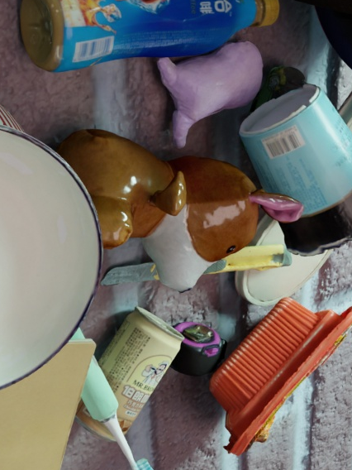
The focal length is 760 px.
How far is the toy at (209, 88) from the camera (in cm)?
65.8
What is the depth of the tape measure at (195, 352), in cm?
74.9
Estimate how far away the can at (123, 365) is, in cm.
70.6
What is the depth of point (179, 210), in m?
0.551
